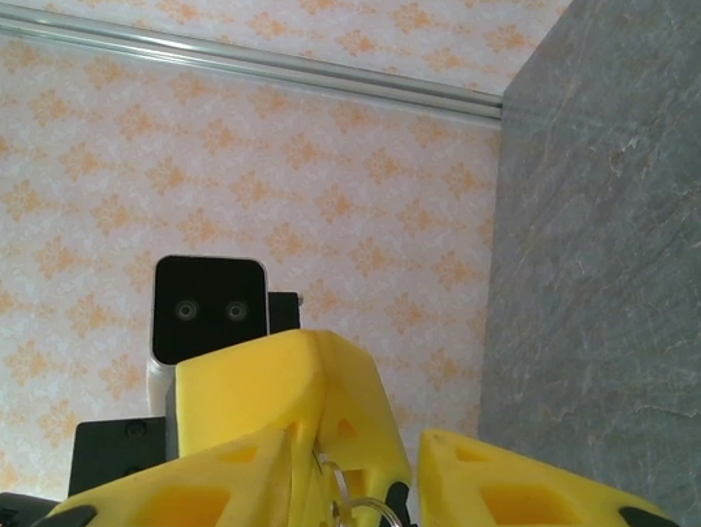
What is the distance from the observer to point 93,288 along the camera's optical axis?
68.9cm

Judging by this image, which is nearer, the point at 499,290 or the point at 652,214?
the point at 652,214

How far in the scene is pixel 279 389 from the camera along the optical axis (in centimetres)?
9.9

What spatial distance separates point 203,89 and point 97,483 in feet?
2.33

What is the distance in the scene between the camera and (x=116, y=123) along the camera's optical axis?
734 millimetres

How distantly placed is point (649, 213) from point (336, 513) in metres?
0.34

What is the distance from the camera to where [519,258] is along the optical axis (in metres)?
0.58

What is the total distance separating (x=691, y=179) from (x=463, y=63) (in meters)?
0.45

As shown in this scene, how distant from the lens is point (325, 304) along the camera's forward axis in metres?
0.72

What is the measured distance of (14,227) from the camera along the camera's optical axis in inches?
27.28

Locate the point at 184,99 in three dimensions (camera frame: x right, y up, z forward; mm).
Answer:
(-246, 242, 751)

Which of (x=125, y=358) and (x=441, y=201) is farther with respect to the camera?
(x=441, y=201)

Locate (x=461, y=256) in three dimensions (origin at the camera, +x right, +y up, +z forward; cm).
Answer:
(16.5, 1.1, 75.5)

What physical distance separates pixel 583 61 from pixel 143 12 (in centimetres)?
57.2

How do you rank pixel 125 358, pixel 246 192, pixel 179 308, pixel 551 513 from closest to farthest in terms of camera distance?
1. pixel 551 513
2. pixel 179 308
3. pixel 125 358
4. pixel 246 192

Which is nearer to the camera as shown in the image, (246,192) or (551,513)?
(551,513)

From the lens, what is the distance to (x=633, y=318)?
14.19 inches

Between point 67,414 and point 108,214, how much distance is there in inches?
10.62

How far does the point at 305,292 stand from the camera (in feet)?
2.36

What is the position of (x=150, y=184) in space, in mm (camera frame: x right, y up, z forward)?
(-284, 112, 723)

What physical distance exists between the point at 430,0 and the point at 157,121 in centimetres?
41.6

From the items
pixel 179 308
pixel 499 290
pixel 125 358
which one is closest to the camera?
pixel 179 308

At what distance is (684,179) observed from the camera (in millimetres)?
328
